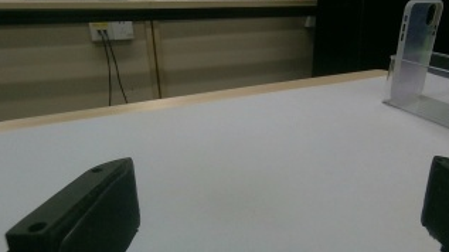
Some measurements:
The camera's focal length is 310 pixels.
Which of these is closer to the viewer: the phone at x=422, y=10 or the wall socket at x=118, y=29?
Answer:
phone
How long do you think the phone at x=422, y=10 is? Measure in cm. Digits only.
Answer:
14.1
